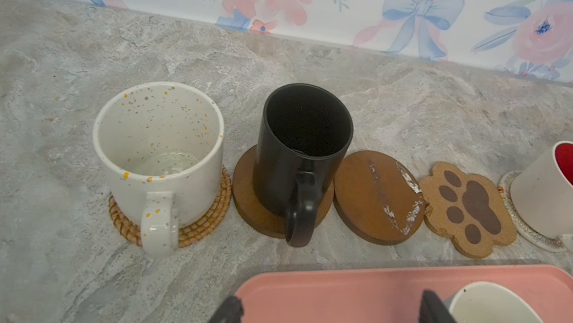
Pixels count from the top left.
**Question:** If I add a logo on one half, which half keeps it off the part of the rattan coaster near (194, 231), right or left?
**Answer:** Right

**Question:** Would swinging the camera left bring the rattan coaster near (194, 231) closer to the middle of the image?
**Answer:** Yes

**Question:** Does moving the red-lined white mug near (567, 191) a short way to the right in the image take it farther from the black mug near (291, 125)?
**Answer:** Yes

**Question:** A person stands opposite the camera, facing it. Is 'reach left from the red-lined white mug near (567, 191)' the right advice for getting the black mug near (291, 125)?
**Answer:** No

